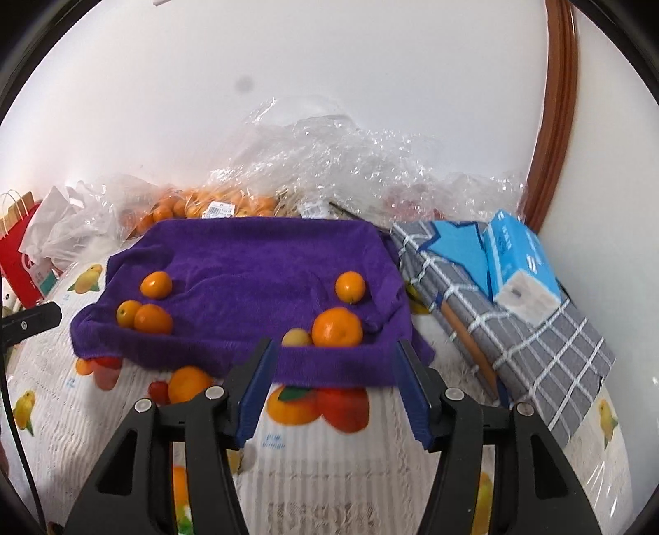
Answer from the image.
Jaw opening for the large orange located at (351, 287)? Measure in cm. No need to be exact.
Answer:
3
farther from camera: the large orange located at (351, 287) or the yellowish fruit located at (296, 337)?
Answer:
large orange
